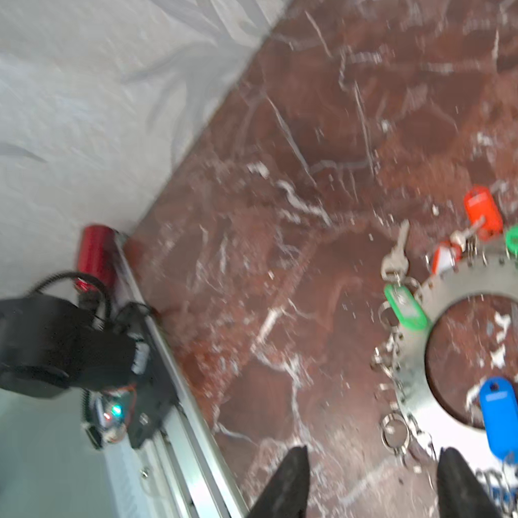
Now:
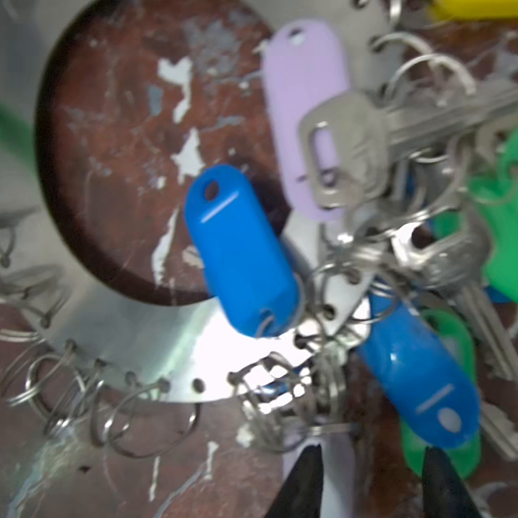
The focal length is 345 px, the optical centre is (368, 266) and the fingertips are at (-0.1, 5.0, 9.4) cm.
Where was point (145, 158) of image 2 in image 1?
[477, 350]
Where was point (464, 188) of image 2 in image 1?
out of view
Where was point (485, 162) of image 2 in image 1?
out of view
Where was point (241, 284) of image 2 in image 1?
[500, 434]
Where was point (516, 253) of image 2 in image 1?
out of view
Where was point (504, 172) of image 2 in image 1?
out of view
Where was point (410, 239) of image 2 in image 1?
out of view
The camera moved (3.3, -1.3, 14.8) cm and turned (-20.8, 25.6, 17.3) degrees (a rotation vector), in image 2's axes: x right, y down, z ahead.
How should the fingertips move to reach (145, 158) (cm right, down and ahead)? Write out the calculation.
In image 1: (477, 350)
Lens distortion: small
Without the rotation = (477, 350) rotated by (20.8, -25.6, -17.3) degrees = (320, 211)
Shift in x = 320 - 145 = 175 px
Pixels from centre = 320 - 368 = -48 px
Depth = (focal length * move right - pixels from centre * move ahead) / shift = (345 * 3.3 - (-48) * 14.8) / 175 = (1138.5 - (-710.4)) / 175 = 1848.9 / 175 = 10.6 cm
Right of the camera: about -6.9 cm
Down from the camera: about -3.1 cm
Offset = (right, down, depth) - fingertips = (-6.9, -3.1, 10.6) - (-0.1, 5.0, 9.4) = (-6.8, -8.1, 1.2) cm
Would closing now pinch that exact spot? no
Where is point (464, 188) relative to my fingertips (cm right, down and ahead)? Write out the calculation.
In image 1: out of view, so can't triangulate
Depth by eye: about 8.8 cm
Right of the camera = (x - centre x) * depth / focal length = (464 - 368) * 8.8 / 345 = 2.4 cm
Down from the camera = (y - centre y) * depth / focal length = (188 - 266) * 8.8 / 345 = -2.0 cm
Offset = (right, down, depth) - fingertips = (2.4, -2.0, 8.8) - (-0.1, 5.0, 9.4) = (2.5, -7.0, -0.6) cm
Would closing now pinch that exact spot? no
